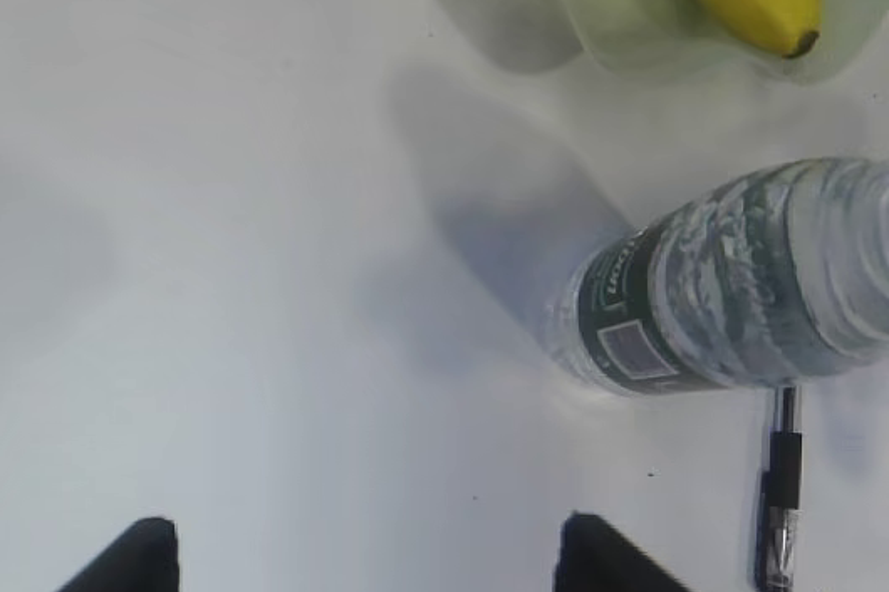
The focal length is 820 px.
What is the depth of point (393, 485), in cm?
31.1
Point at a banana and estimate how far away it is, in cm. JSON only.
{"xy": [775, 17], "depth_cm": 29.4}
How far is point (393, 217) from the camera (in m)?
0.320
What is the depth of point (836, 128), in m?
0.351
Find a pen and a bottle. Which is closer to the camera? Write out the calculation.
Pen: at (779, 507), depth ≈ 32.7 cm
Bottle: at (757, 285), depth ≈ 20.8 cm
Comparison: 20.8 < 32.7
Answer: bottle
